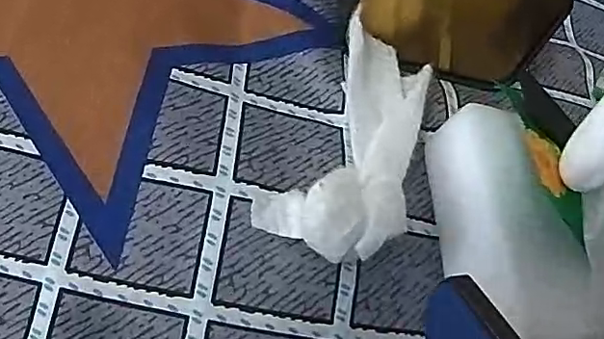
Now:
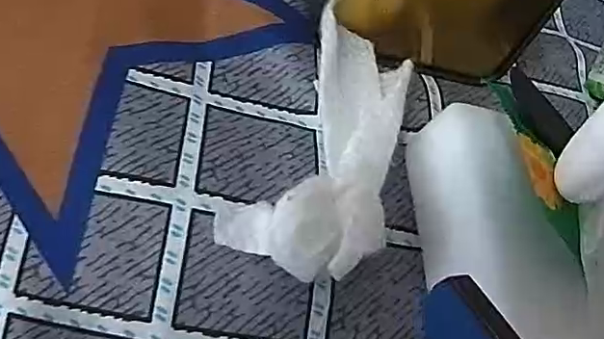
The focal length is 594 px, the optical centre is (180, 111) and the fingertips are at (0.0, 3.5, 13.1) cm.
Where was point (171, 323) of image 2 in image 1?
[211, 299]
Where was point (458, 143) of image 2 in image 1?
[472, 140]
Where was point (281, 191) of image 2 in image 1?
[312, 181]
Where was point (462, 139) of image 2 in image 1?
[477, 137]
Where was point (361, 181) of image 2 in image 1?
[384, 172]
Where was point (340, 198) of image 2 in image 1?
[365, 187]
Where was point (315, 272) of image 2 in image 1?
[343, 253]
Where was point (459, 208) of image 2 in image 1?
[473, 201]
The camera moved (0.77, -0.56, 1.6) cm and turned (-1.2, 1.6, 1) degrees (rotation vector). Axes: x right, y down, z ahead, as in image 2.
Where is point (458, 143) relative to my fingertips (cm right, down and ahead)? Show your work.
Match in image 1: (472, 140)
Lens distortion: large, but it mostly cancels out here
With the camera's turn undone = (472, 140) rotated by (1.2, -1.6, -1) degrees = (452, 122)
Shift in y = 122 − 143 = -21 px
Pixels from centre = 122 − 111 = 11 px
Depth = (focal length × move down − pixels from centre × move ahead) / shift = (594 × (-0.56) − 11 × 1.6) / (-21) = (-332.64 − 17.6) / (-21) = -350.24 / (-21) = 16.7 cm
Right of the camera ≈ 8.5 cm
Down from the camera ≈ 1.0 cm
Offset = (right, down, depth) − fingertips = (8.5, 1.0, 16.7) − (0.0, 3.5, 13.1) = (8.5, -2.5, 3.6) cm
Between the fingers? no
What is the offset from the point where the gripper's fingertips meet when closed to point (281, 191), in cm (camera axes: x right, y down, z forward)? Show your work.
Match in image 1: (312, 181)
Lens distortion: small
With the camera's turn undone = (312, 181) rotated by (1.2, -1.6, -1) degrees = (296, 166)
Shift in y = 166 − 191 = -25 px
Pixels from centre = 166 − 111 = 55 px
Depth = (focal length × move down − pixels from centre × move ahead) / shift = (594 × (-0.56) − 55 × 1.6) / (-25) = (-332.64 − 88) / (-25) = -420.64 / (-25) = 16.8 cm
Right of the camera = (x − centre x) × depth / focal length = (281 − 180) × 16.8 / 594 = 2.9 cm
Down from the camera = (y − centre y) × depth / focal length = (191 − 111) × 16.8 / 594 = 2.3 cm
Offset = (right, down, depth) − fingertips = (2.9, 2.3, 16.8) − (0.0, 3.5, 13.1) = (2.9, -1.2, 3.7) cm
Between the fingers? no
